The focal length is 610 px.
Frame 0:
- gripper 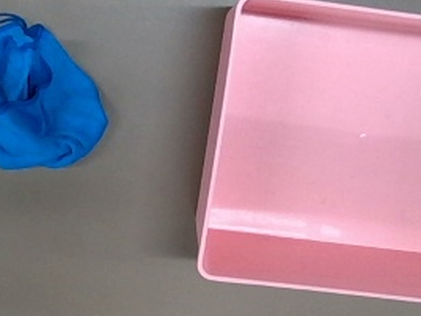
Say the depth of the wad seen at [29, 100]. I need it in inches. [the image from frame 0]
approximately 21.1 inches

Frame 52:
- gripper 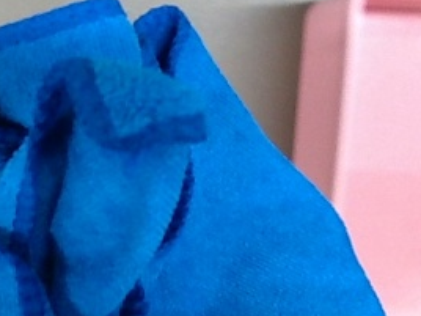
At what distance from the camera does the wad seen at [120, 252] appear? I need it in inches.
approximately 4.9 inches

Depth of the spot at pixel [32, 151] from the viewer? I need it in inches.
approximately 4.9 inches

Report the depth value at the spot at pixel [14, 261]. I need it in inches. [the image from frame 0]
approximately 24.0 inches

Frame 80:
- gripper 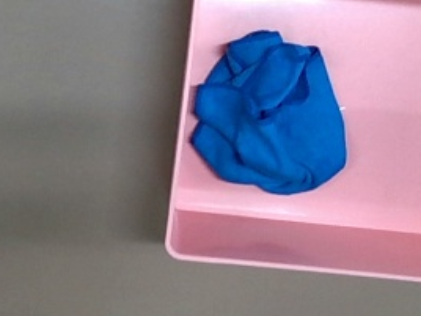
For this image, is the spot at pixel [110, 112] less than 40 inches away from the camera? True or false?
true

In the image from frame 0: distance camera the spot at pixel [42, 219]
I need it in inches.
approximately 23.8 inches

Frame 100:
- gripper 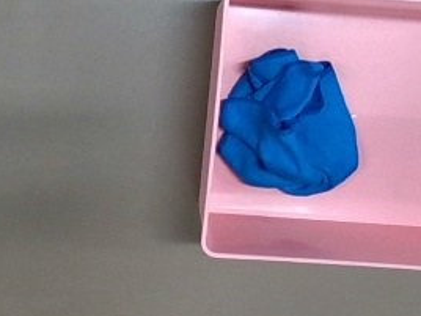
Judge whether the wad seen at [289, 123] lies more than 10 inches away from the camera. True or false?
true

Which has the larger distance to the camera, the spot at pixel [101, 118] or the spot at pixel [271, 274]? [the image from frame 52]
the spot at pixel [271, 274]

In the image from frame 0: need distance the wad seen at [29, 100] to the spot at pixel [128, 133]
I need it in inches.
approximately 4.1 inches

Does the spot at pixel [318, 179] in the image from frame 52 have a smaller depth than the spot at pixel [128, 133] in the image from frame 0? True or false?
true

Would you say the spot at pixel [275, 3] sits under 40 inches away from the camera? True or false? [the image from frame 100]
true

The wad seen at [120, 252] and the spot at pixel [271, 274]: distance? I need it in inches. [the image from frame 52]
approximately 2.1 inches

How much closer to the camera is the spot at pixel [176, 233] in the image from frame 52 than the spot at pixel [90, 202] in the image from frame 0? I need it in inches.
17.9 inches

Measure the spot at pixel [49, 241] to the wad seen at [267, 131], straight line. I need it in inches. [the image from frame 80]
approximately 9.2 inches

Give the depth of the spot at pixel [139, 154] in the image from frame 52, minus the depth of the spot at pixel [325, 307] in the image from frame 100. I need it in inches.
-22.8 inches

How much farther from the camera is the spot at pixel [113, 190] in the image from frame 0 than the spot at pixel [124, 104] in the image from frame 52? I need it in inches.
19.2 inches

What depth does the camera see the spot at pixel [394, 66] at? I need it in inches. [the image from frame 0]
approximately 24.0 inches

